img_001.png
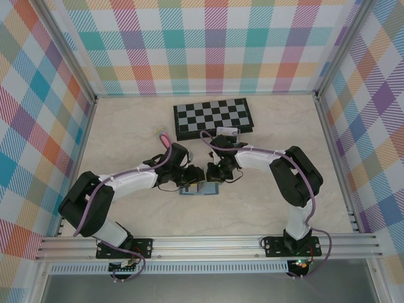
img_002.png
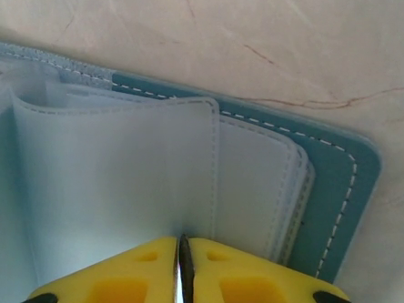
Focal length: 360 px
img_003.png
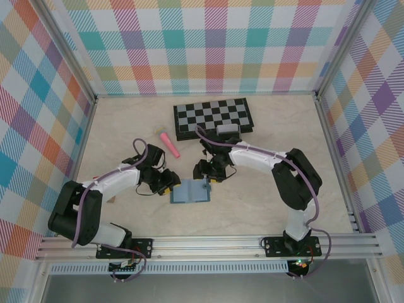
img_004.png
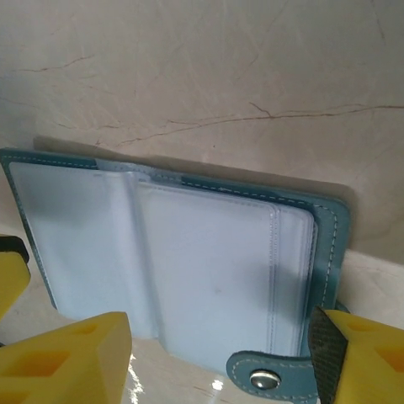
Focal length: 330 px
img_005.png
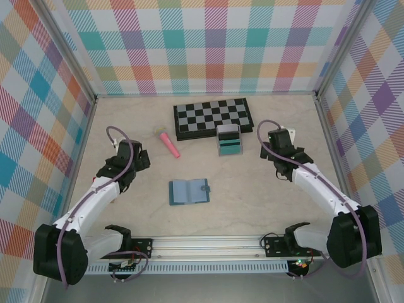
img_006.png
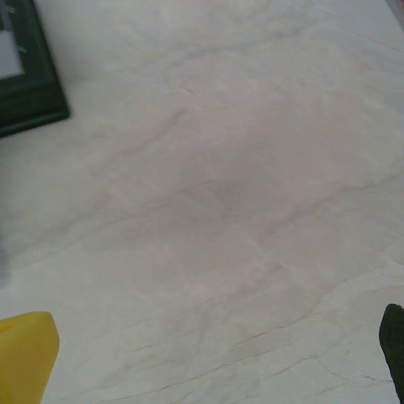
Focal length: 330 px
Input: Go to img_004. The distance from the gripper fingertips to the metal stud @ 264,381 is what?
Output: Roughly 2.8 cm.
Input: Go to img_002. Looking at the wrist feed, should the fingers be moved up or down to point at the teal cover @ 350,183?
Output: Up.
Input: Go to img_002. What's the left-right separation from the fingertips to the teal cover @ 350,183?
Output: Right: 3.1 cm.
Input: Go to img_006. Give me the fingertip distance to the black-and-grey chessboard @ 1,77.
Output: Roughly 23.7 cm.
